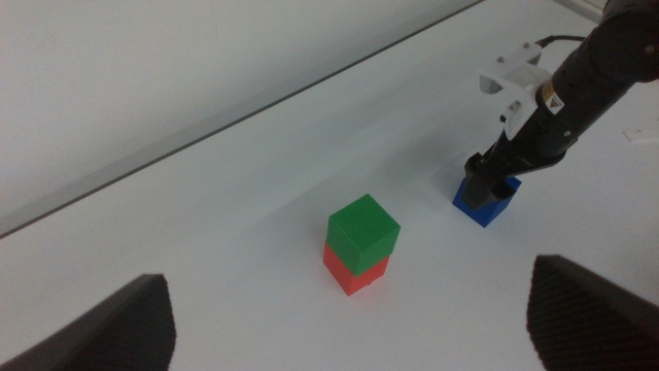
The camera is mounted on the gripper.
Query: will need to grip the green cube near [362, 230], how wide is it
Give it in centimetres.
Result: The true width of the green cube near [362, 230] is 6 centimetres.
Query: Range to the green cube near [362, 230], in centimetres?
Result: In camera coordinates, the green cube near [362, 230] has a depth of 44 centimetres.
